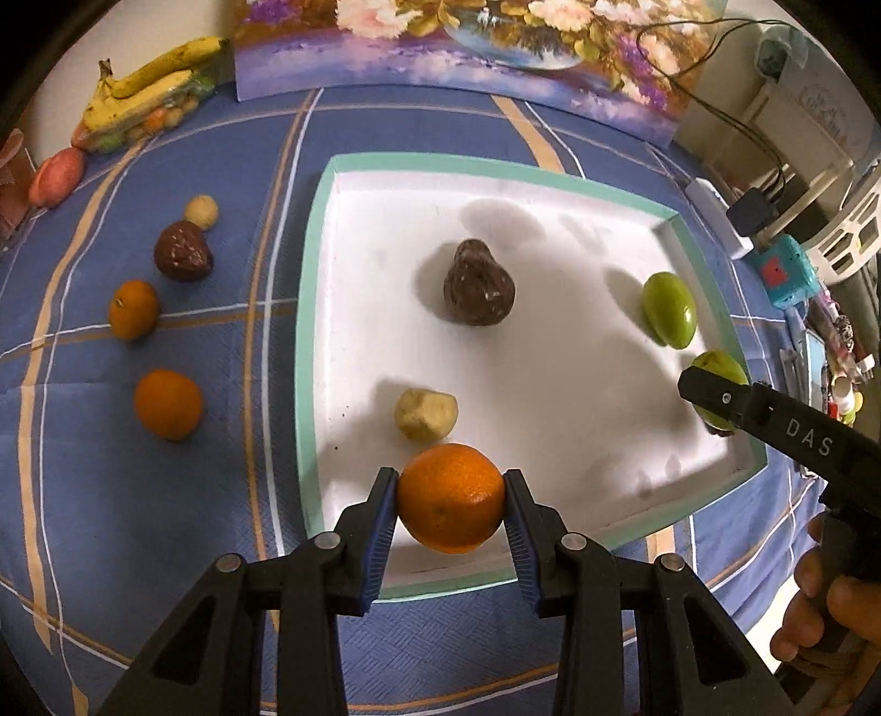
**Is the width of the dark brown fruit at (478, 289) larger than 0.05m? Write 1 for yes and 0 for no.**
0

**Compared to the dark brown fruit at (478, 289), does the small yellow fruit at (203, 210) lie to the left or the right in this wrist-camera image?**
Left.

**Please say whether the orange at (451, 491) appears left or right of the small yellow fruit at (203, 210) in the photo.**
Right.

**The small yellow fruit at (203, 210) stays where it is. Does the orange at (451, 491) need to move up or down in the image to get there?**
Up.

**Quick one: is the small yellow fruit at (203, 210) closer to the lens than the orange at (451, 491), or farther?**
Farther.

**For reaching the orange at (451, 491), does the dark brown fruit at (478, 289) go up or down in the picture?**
Down.

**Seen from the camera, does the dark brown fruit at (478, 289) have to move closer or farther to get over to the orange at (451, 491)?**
Closer.

